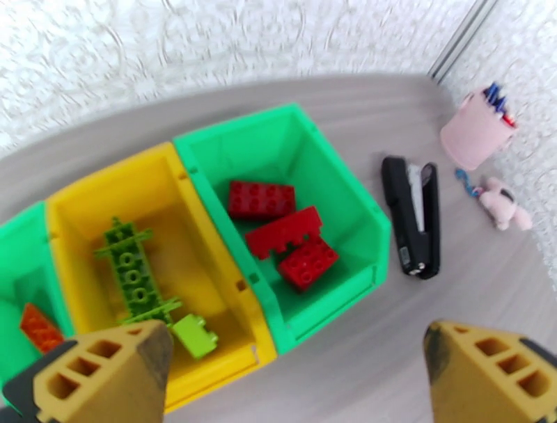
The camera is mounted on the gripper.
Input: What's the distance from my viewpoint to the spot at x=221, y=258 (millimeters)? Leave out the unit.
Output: 179
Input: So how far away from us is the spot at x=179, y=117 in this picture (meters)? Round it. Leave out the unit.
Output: 0.32
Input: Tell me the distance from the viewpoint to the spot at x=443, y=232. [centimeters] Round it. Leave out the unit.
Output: 34
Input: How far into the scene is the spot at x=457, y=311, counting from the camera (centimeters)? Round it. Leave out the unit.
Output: 29
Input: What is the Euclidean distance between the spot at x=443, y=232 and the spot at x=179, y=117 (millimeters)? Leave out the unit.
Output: 362
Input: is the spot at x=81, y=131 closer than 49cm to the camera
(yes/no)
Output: yes
